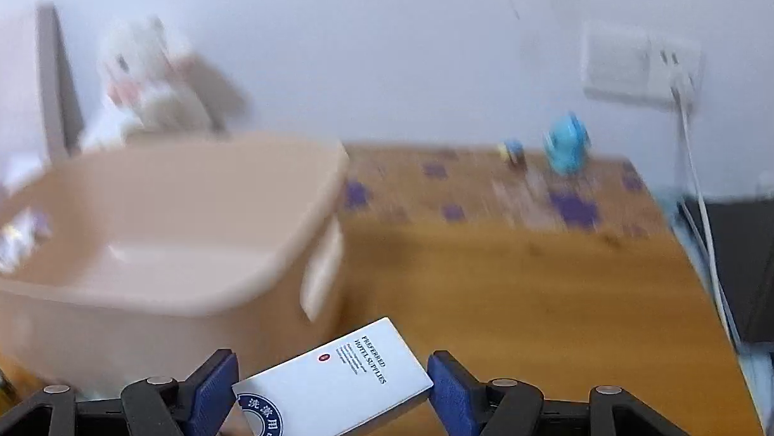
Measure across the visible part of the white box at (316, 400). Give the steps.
Physical size ≈ 5.1 cm
Opposite edges: (253, 432), (413, 354)
Apparent size = √((413 - 253)² + (432 - 354)²) = 178 px
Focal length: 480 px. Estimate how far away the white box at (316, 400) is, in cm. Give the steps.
Distance = focal length · physical size / apparent size = 480 · 5.1 / 178 = 13.8 cm
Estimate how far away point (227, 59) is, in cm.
62.9
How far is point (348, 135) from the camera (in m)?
0.65
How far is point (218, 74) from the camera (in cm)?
64.5
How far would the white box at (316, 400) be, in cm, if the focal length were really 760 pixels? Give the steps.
Distance = focal length · physical size / apparent size = 760 · 5.1 / 178 = 21.8 cm
